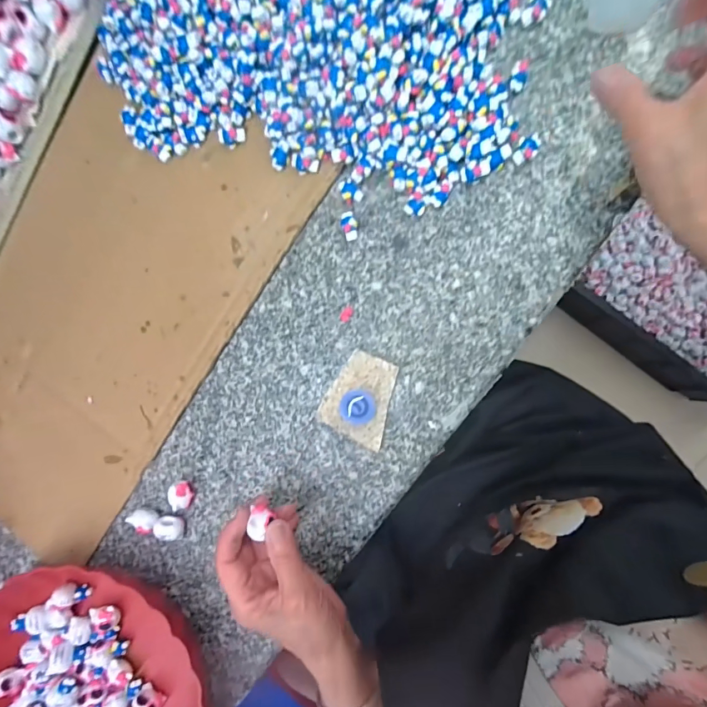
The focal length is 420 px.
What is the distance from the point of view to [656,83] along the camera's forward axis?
1.138 feet

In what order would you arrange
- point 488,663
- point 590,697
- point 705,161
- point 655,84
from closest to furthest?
point 590,697 → point 488,663 → point 705,161 → point 655,84

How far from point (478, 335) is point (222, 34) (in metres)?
0.32

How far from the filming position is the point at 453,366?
355 millimetres

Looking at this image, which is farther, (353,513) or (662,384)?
(662,384)

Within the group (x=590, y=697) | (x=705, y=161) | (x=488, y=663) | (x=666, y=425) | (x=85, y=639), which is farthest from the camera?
(x=666, y=425)

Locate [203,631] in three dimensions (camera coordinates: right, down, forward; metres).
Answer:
(-0.148, 0.274, 0.381)

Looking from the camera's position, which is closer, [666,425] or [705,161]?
[705,161]

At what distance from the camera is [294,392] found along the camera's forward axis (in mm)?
379

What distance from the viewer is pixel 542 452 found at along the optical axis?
1.315 feet

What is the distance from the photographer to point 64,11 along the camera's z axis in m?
0.40

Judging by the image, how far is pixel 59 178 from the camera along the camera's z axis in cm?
41.8

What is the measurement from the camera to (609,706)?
0.17 m

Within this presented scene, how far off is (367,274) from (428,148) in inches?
4.17

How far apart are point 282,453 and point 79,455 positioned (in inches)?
8.08

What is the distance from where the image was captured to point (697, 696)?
152 millimetres

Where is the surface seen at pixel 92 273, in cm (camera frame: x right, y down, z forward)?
(-24.7, -7.1, 41.4)

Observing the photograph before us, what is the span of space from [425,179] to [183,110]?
21.7cm

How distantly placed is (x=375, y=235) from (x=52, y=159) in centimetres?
31.0

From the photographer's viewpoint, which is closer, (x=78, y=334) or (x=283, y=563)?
(x=283, y=563)

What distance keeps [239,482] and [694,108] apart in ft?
1.40

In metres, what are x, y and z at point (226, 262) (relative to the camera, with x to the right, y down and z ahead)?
(-0.113, -0.077, 0.388)

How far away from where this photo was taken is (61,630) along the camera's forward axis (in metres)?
0.39
